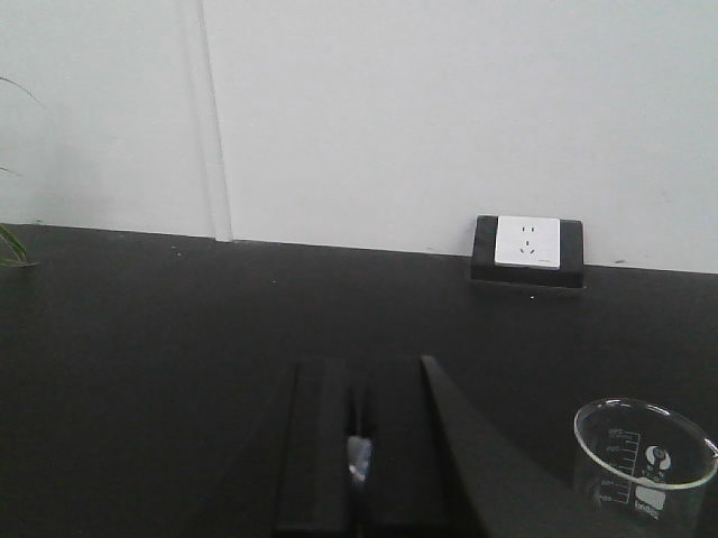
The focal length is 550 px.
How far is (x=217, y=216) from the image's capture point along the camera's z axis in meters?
0.982

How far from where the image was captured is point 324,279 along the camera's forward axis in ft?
2.652

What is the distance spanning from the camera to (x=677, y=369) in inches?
22.52

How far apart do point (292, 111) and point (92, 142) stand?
395mm

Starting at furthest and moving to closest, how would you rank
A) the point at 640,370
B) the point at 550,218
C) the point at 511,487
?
the point at 550,218, the point at 640,370, the point at 511,487

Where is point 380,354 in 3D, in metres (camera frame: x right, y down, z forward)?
(0.022, 0.111, 0.612)

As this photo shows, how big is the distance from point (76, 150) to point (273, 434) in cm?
108.0

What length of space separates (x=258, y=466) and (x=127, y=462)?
451 millimetres

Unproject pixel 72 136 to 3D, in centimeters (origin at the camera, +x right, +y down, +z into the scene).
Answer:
(-52.4, -21.5, 101.0)

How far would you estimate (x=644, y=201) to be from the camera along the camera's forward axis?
0.783m

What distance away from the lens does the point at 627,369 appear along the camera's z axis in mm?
574

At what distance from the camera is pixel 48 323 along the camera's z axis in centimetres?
70.9

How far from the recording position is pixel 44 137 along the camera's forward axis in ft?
3.371

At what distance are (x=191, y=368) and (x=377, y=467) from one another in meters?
0.557

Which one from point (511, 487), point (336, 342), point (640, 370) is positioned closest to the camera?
point (511, 487)

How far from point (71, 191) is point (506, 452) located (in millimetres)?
1138

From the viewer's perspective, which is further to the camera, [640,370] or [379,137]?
[379,137]

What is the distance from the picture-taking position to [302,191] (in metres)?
0.923

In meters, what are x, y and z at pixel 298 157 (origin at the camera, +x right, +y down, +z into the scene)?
(-0.101, -0.158, 0.902)

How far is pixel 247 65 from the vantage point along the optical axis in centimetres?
87.0

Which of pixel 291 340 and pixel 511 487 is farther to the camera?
pixel 291 340

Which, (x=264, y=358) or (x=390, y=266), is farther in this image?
(x=390, y=266)

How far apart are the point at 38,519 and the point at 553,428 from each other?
0.418m
